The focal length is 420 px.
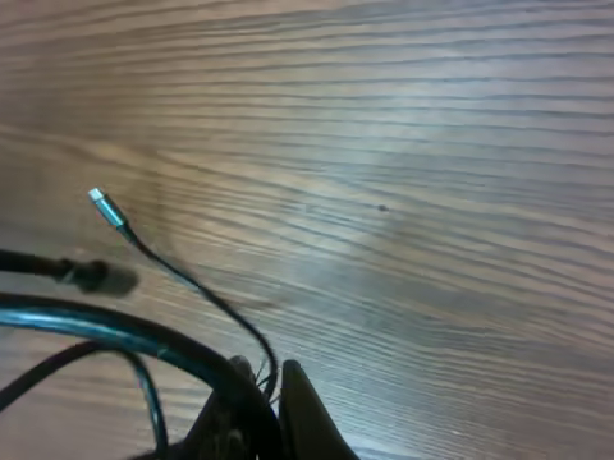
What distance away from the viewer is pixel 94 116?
11.25 inches

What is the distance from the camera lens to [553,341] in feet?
0.797

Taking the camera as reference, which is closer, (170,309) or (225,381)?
(225,381)

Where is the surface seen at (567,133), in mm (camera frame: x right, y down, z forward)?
(138, -51, 229)

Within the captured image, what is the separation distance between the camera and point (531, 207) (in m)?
0.237

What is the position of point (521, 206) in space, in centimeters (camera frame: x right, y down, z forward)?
(11.8, -1.3, 23.8)

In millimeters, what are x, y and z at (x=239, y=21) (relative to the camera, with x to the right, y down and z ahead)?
(-42, -131, 257)

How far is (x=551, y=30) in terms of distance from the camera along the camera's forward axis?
0.225m

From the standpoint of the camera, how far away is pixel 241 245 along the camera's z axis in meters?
0.275

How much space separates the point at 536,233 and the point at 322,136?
0.132 m

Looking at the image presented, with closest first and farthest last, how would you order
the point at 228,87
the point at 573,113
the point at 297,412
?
the point at 297,412 → the point at 573,113 → the point at 228,87

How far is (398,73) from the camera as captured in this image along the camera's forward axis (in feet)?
0.794

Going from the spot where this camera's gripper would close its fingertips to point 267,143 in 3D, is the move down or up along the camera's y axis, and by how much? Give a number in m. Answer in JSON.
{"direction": "up", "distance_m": 0.089}

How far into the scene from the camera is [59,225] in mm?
303

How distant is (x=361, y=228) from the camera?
10.12 inches

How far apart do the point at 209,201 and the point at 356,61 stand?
0.127 metres

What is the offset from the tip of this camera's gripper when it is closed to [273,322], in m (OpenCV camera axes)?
(-0.016, 0.028, 0.182)

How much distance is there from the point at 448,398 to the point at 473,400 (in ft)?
0.047

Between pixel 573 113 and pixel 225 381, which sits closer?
pixel 225 381

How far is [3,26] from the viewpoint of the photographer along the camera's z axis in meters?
0.293

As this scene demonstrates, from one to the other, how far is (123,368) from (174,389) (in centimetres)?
4.5

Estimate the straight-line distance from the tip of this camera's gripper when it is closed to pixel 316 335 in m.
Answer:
0.181

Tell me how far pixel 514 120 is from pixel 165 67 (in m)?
0.217

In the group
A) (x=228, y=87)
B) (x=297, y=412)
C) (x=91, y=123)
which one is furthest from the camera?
(x=91, y=123)

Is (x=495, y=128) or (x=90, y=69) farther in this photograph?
(x=90, y=69)

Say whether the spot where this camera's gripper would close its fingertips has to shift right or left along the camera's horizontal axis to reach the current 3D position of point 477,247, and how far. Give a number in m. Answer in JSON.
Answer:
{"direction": "right", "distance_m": 0.104}

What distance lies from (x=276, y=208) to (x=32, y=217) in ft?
0.653
